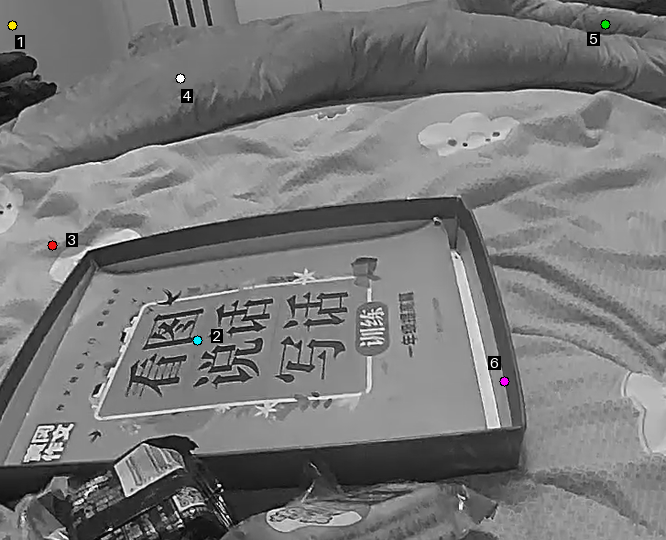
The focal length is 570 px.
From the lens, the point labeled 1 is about 229.4 cm away.
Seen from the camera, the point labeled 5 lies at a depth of 81.3 cm.
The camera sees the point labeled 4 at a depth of 81.6 cm.
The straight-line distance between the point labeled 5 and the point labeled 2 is 85.0 cm.
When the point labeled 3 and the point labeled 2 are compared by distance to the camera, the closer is the point labeled 2.
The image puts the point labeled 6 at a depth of 26.5 cm.
